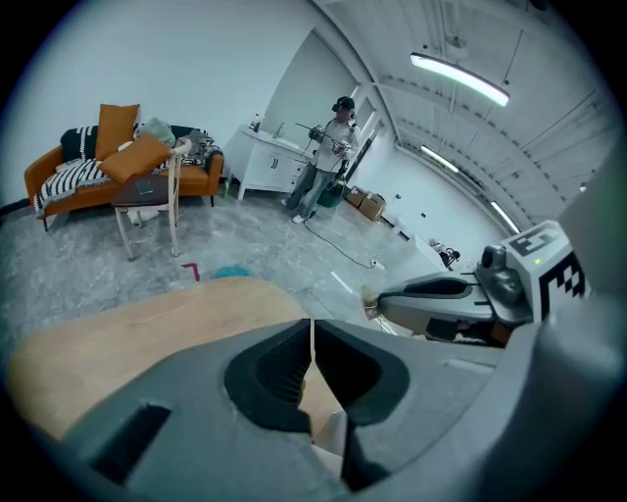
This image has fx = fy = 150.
Need the farther of point [403, 264] and point [414, 159] from the camera. Answer in a sentence. Point [414, 159] is the farther one.
Estimate the distance from the camera to point [291, 238]. [meters] Tell me briefly. Somewhere near 1.57 m.
I want to know how far point [349, 313] is from the camera. [meters] Tell me briefly. Depth: 1.15 m.
Quick check: how far is point [385, 269] from point [349, 313] in meters? Tell me briefly. Straight line: 1.26 m.
Work out how far point [272, 211] is from point [414, 159]. [meters] Tell me briefly. Just about 5.37 m.
Point [385, 269] is how far from the camera in meters? Tell me briefly. Close to 2.10 m.
Guess how far point [272, 211] is from the lens. [meters] Tell me briefly. Approximately 1.84 m.
